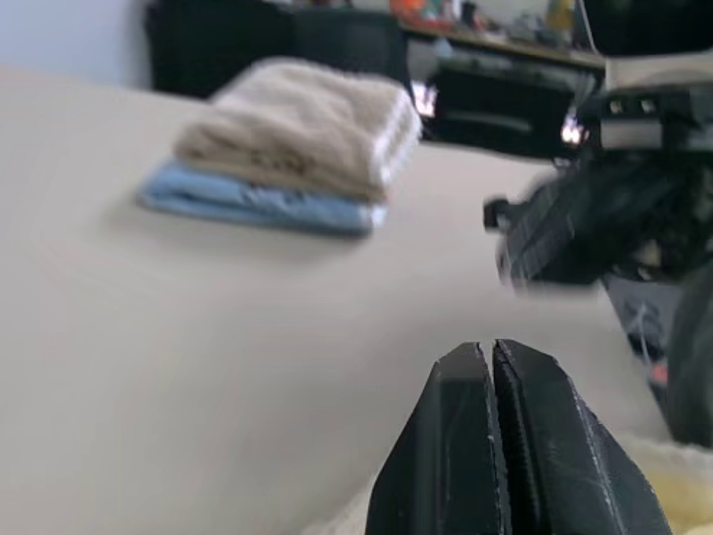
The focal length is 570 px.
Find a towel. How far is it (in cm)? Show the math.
Location: (296, 124)
Edges: (209, 108), (411, 149)
Span in the image = √((411 - 209)² + (149 - 108)²) = 206 px
Actual span ≈ 15.0 cm
Depth = focal length × actual span / span in the image = 570 × 15.0 / 206 = 41.5 cm
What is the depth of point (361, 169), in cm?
40.0
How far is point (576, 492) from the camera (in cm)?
6.1
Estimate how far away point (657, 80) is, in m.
0.188
